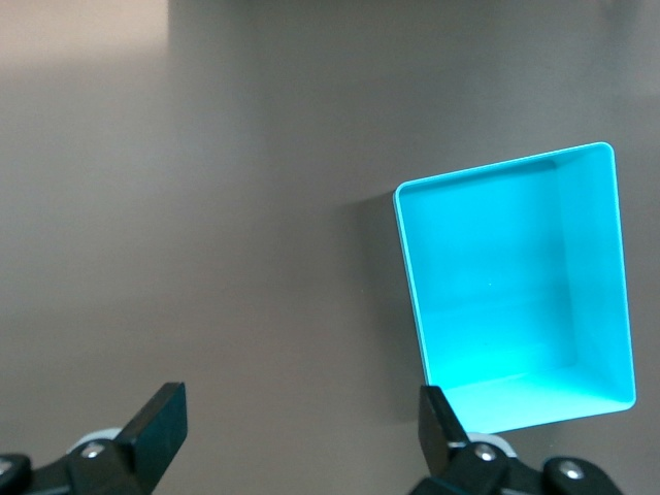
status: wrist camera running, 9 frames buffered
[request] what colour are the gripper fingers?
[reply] black
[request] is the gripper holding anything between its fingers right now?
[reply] no, nothing between them
[request] Quick one: depth of the surface at (x=166, y=237)?
[reply] around 559 millimeters
[request] Which of the blue box seen at (x=516, y=284) and the surface at (x=460, y=465) is at the front, depth-wise?
[reply] the surface at (x=460, y=465)
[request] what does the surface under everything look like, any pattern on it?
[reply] it's a plain, smooth surface with a soft sheen and no printed pattern.
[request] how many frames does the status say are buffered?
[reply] 9 frames
